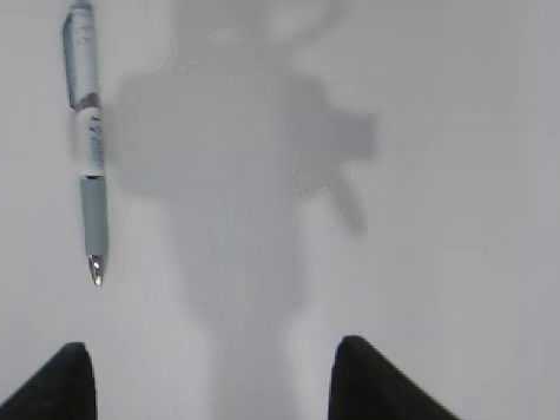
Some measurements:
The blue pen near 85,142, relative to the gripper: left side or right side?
left

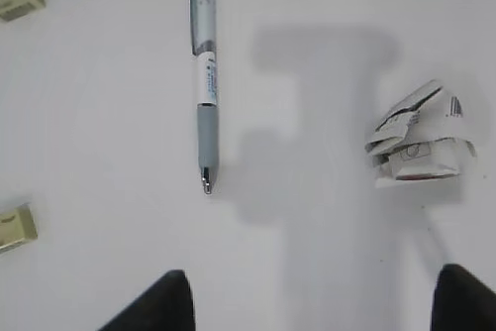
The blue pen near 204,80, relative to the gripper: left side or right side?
left

